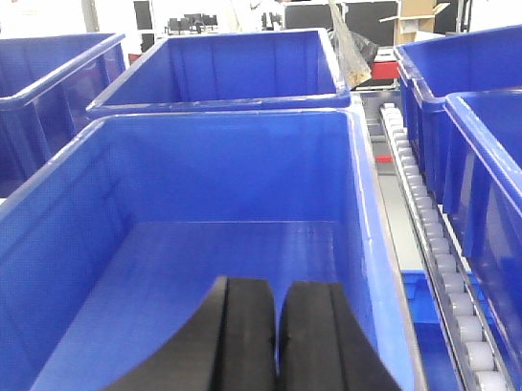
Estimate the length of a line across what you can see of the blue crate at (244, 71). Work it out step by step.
Physical size ≈ 35.4 cm
Opposite edges: (120, 77), (337, 67)
Size in pixels = √((337 − 120)² + (77 − 67)²) = 217 px
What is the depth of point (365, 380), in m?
0.085
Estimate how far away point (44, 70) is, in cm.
114.9
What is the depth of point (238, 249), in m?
0.612
